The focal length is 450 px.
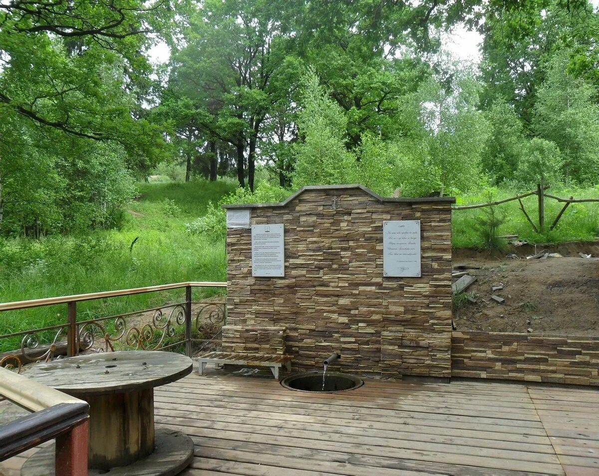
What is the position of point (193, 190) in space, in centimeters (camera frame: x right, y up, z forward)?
(-614, 277, 2645)

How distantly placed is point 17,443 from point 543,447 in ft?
11.1

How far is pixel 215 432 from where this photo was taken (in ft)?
11.8

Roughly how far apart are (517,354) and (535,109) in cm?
2586

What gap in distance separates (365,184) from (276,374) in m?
10.3

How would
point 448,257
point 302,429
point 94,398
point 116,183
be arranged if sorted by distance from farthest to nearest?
point 116,183 → point 448,257 → point 302,429 → point 94,398

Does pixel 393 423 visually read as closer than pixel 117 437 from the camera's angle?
No

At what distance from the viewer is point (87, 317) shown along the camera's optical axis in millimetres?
8344

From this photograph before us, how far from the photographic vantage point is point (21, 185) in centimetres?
1000

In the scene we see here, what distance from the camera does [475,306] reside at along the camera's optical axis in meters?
7.88

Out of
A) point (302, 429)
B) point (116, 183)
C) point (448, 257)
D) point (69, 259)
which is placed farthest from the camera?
point (116, 183)

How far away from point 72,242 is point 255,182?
1617 centimetres

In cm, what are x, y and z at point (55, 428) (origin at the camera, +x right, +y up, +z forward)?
(-56, -44, 105)

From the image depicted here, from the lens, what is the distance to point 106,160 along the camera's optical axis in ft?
51.9

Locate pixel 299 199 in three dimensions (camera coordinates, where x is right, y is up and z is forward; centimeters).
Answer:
(0, 48, 559)

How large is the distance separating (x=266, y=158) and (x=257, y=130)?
1.88 metres

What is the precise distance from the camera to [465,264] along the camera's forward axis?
9.57 m

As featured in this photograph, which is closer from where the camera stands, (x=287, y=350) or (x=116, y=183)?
(x=287, y=350)

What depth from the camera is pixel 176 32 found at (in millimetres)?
11047

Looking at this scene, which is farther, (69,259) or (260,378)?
(69,259)

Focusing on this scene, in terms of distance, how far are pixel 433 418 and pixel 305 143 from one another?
14.7 metres

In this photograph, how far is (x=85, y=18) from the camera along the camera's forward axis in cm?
877

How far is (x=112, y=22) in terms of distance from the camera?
9.01 metres
